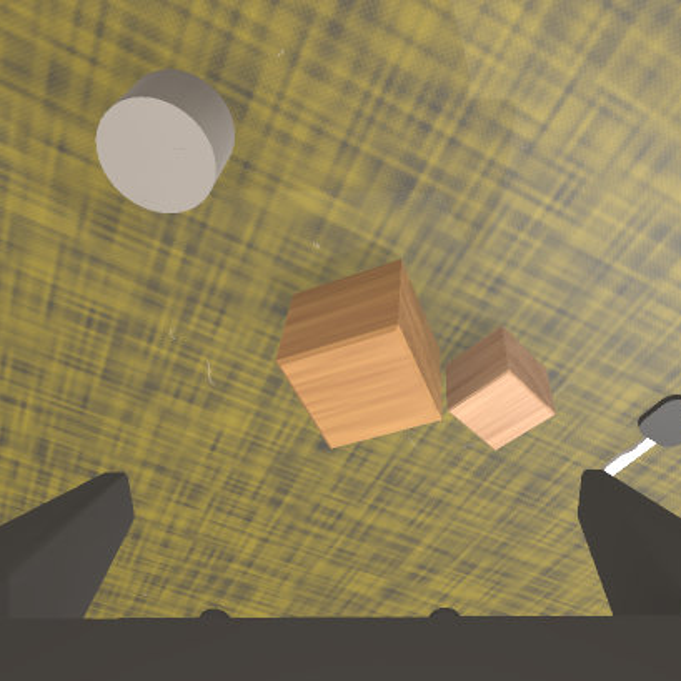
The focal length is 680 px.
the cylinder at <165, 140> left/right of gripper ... left
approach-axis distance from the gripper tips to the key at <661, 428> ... 5 inches
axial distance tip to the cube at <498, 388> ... 3 inches
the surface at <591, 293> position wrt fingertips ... right 3 inches; up 1 inch; forward 4 inches
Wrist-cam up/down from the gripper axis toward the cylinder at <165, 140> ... up
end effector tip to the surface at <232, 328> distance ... 5 inches
